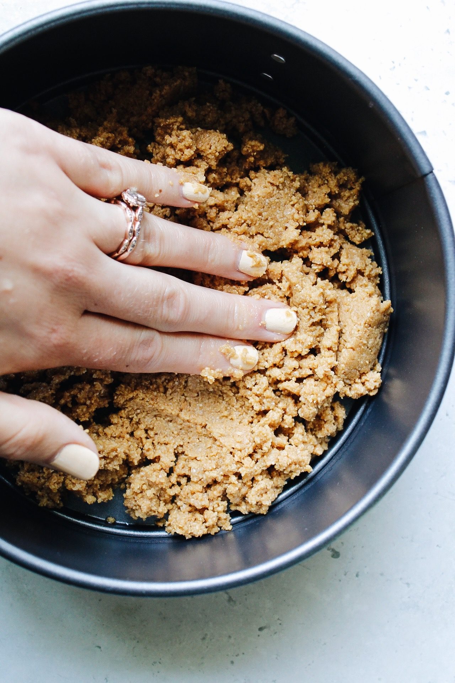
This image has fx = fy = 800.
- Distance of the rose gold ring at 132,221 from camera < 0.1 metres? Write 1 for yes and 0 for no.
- 0
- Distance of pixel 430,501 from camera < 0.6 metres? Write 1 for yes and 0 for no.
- 1
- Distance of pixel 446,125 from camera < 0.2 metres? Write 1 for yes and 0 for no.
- 0
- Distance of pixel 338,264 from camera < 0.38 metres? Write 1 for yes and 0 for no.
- 1
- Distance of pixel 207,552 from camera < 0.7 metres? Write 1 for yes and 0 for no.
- 1
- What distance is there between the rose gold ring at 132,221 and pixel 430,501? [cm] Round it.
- 16 centimetres
